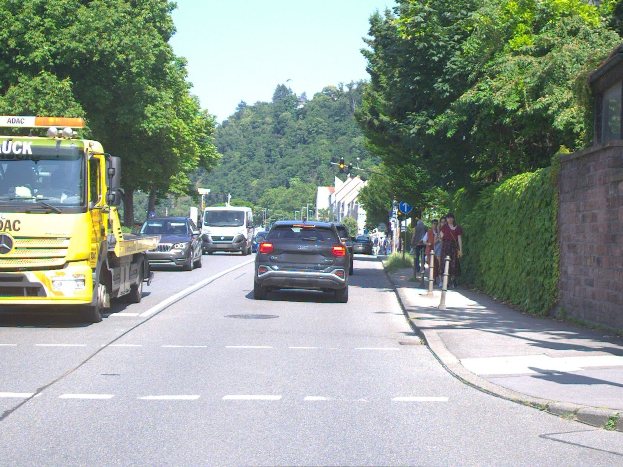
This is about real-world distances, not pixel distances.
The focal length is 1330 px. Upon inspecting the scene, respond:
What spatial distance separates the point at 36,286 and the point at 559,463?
1106 cm

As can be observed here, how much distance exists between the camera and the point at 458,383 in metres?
12.2

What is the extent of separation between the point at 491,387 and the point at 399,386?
841 mm

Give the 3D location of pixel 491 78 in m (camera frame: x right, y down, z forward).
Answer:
(3.84, -3.29, 28.43)

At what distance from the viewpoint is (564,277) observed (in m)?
20.6

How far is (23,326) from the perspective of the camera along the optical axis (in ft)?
59.4

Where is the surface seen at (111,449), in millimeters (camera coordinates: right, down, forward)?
(-1282, 1377, 8584)

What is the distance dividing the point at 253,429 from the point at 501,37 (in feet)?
60.7

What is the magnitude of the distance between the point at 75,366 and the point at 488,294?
14983mm

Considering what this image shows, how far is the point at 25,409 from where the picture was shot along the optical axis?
10.4 metres

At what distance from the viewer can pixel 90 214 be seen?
17986mm

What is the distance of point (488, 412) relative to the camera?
33.5 ft

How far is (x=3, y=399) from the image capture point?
11.0 m

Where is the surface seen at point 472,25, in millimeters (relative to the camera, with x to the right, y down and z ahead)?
(3480, -4446, 28705)

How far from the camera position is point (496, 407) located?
34.4ft

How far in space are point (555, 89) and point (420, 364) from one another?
42.1ft

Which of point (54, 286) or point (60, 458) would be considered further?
point (54, 286)

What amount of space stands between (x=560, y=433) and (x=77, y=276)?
1034cm

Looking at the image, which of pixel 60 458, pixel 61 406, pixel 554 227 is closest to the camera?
pixel 60 458

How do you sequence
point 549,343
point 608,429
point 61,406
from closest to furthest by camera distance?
point 608,429, point 61,406, point 549,343

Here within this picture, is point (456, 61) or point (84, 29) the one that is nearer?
point (456, 61)

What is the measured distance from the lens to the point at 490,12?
28.0m

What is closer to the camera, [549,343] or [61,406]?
[61,406]
